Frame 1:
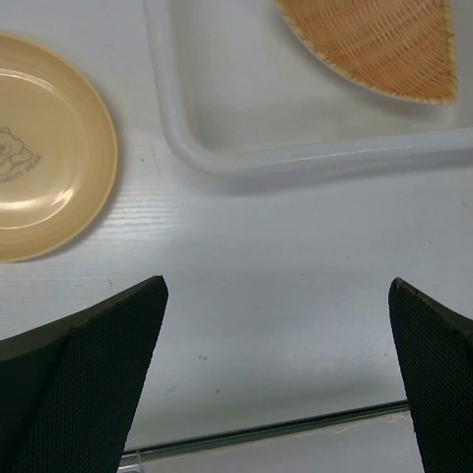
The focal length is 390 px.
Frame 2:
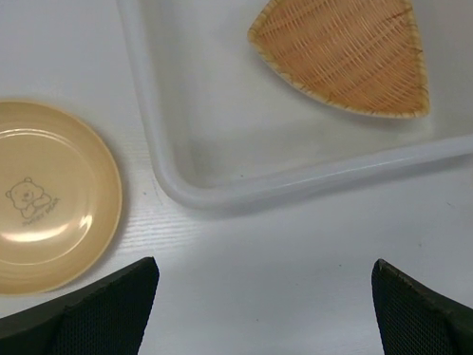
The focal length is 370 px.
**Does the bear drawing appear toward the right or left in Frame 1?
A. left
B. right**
A

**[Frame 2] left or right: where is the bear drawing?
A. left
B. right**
A

